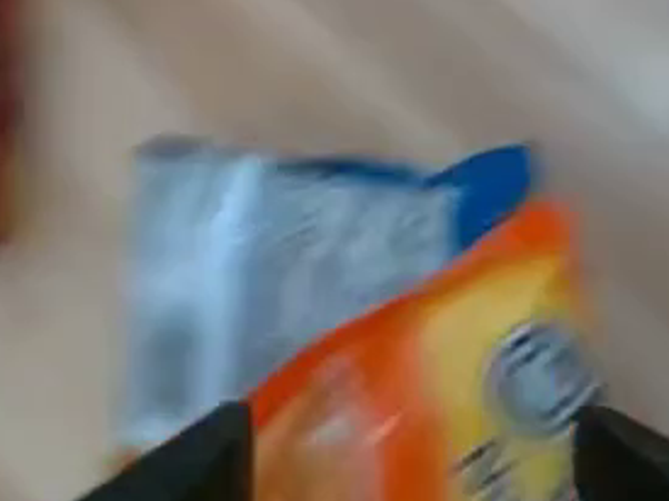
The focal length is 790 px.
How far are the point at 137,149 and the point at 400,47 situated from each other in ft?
0.28

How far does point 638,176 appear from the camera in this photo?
19.9 centimetres

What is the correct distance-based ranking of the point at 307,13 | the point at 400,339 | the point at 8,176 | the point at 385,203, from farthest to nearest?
1. the point at 8,176
2. the point at 307,13
3. the point at 385,203
4. the point at 400,339

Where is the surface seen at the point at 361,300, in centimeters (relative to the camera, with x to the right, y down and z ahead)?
(0.6, 1.2, 18.8)

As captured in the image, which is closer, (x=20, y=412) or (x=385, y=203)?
(x=385, y=203)

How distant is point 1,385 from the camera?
26.0 centimetres

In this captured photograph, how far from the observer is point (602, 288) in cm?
20.0

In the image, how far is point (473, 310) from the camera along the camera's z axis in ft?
0.51

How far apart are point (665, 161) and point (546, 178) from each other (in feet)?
0.10

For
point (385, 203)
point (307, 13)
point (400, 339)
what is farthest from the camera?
point (307, 13)

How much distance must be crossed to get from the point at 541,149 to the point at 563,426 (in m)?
0.08

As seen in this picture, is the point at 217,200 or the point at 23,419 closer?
the point at 217,200

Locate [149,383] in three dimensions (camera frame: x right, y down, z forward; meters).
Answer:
(-0.048, 0.035, 0.205)

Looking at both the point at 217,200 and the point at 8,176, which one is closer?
the point at 217,200

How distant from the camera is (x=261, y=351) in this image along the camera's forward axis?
195 mm

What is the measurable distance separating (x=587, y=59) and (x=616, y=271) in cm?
5.4

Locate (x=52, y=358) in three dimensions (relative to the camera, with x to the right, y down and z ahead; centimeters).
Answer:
(-9.1, 3.5, 25.3)

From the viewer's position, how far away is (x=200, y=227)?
200 millimetres

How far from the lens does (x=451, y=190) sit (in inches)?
7.66

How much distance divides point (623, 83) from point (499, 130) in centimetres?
3.2

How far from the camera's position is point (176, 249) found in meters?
0.20

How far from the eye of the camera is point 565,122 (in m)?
0.20

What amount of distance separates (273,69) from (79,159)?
70mm
